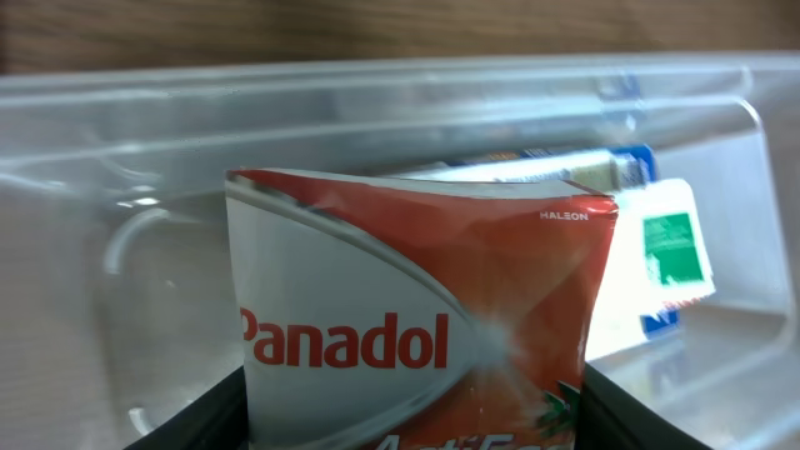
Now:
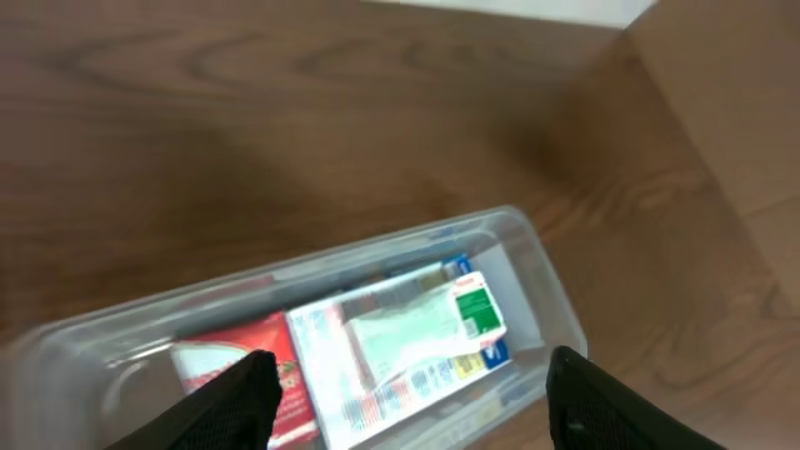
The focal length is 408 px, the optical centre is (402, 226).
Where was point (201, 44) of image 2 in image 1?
out of view
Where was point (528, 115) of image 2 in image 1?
out of view
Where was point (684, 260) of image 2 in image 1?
out of view
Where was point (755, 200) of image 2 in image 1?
out of view
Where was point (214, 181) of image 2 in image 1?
out of view
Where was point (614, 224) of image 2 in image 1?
out of view
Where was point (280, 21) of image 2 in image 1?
out of view
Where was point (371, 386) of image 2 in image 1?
hidden
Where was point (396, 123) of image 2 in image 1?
out of view
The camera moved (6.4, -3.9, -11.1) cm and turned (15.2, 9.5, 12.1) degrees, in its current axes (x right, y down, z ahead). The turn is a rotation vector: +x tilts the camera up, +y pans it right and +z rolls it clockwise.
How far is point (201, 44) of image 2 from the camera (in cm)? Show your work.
Same point in image 1: out of view, so can't triangulate
Estimated depth ≈ 37.2 cm
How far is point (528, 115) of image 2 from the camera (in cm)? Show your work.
Same point in image 1: out of view, so can't triangulate
Estimated depth ≈ 54.9 cm
